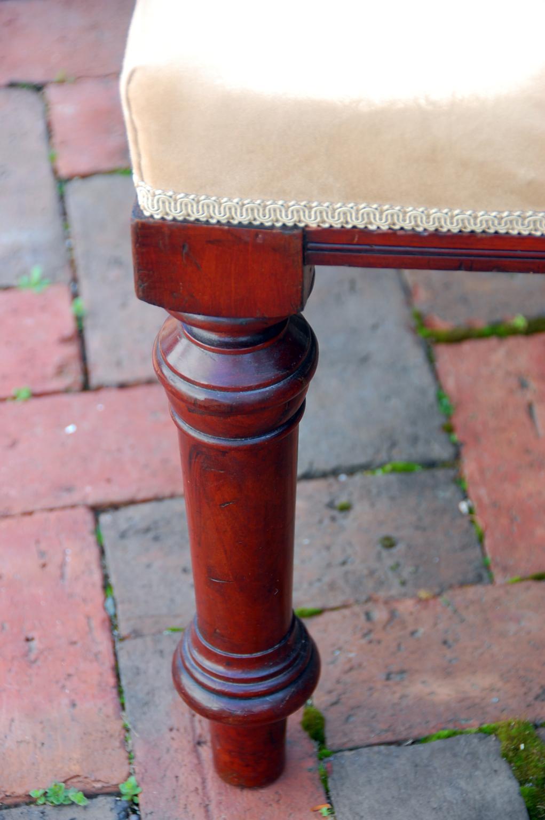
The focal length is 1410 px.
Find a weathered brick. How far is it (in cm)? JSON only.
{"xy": [320, 549], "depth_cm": 79.0}
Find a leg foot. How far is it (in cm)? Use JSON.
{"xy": [248, 753], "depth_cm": 66.4}
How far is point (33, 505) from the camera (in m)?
0.810
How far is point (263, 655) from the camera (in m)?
0.621
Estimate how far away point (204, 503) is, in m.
0.578
